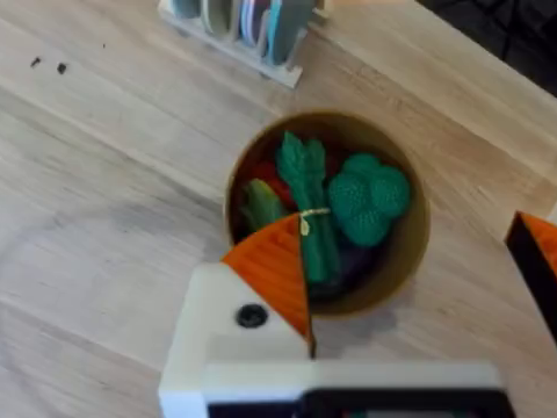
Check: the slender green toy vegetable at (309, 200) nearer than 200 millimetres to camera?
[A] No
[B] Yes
[A]
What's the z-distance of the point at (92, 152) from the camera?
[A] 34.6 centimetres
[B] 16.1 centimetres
[A]
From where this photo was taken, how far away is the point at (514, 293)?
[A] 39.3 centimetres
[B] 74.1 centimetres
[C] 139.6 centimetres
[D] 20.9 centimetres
[A]
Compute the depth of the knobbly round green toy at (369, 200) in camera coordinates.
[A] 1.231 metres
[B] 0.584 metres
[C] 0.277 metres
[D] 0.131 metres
[C]
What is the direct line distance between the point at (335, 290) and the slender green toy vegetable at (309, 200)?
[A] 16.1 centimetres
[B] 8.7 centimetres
[B]
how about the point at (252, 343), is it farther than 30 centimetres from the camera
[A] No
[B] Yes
[A]
